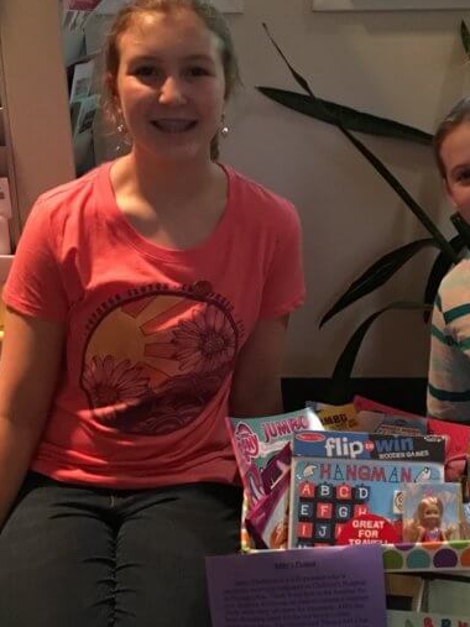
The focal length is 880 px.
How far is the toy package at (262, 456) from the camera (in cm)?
114.0
